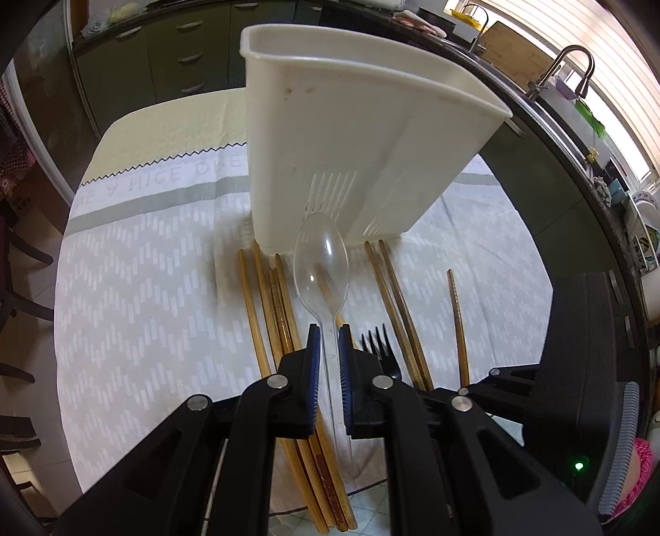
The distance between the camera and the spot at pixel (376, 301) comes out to 0.206 m.
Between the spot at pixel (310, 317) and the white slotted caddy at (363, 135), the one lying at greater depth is the spot at pixel (310, 317).
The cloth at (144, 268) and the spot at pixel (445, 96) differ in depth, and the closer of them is the spot at pixel (445, 96).
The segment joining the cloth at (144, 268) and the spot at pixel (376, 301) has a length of 0.198 m.
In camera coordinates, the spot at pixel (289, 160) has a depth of 0.107 m.
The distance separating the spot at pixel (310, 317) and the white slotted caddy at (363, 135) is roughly 0.133 m.
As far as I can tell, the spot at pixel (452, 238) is 0.254 m from the camera.
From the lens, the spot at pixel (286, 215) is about 0.151 m away.
